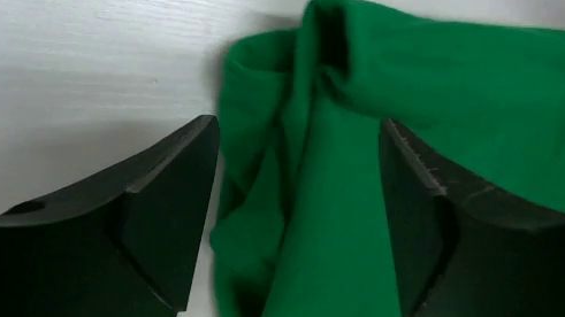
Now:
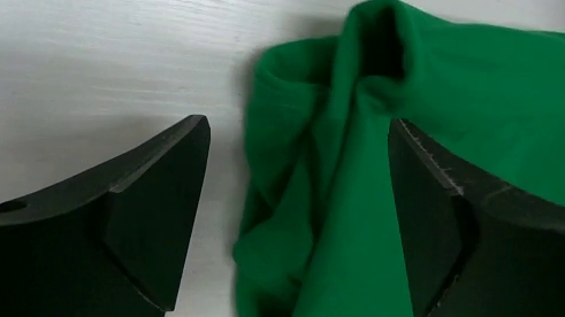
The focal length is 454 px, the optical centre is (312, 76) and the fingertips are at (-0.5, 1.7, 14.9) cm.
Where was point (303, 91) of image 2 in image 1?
[271, 80]
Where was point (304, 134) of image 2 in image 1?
[273, 122]
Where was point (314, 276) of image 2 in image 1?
[287, 260]
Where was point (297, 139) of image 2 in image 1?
[267, 126]
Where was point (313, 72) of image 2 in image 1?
[280, 62]
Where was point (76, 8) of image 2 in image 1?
[46, 5]
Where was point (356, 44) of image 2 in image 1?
[313, 35]
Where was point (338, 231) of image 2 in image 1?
[311, 215]
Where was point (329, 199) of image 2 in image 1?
[298, 183]
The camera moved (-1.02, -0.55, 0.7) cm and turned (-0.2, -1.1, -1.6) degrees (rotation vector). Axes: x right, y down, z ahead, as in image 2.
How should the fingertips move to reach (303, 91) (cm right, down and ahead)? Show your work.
Same point in image 1: (271, 80)
Lens distortion: small
With the camera's turn undone = (271, 80) rotated by (0.2, 1.1, 1.6) degrees = (280, 77)
Disparity in x = 280 - 303 = -23 px
Pixels from centre = 280 - 312 = -32 px
Depth = (focal length × move right - pixels from centre × move ahead) / disparity = (454 × (-1.02) - (-32) × 0.7) / (-23) = (-463.08 - (-22.4)) / (-23) = -440.68 / (-23) = 19.2 cm
Right of the camera = (x - centre x) × depth / focal length = (303 - 312) × 19.2 / 454 = -0.4 cm
Down from the camera = (y - centre y) × depth / focal length = (91 - 76) × 19.2 / 454 = 0.6 cm
Offset = (right, down, depth) - fingertips = (-0.4, 0.6, 19.2) - (-0.5, 1.7, 14.9) = (0.1, -1.1, 4.3) cm
Is that point where the fingertips would close? no
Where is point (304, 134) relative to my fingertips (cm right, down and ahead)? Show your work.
Same point in image 1: (273, 122)
Lens distortion: small
With the camera's turn undone = (273, 122) rotated by (0.2, 1.1, 1.6) degrees = (281, 119)
Disparity in x = 281 - 304 = -23 px
Pixels from centre = 281 - 312 = -31 px
Depth = (focal length × move right - pixels from centre × move ahead) / disparity = (454 × (-1.02) - (-31) × 0.7) / (-23) = (-463.08 - (-21.7)) / (-23) = -441.38 / (-23) = 19.2 cm
Right of the camera = (x - centre x) × depth / focal length = (304 - 312) × 19.2 / 454 = -0.3 cm
Down from the camera = (y - centre y) × depth / focal length = (134 - 76) × 19.2 / 454 = 2.5 cm
Offset = (right, down, depth) - fingertips = (-0.3, 2.5, 19.2) - (-0.5, 1.7, 14.9) = (0.2, 0.8, 4.3) cm
Is that point where the fingertips would close? no
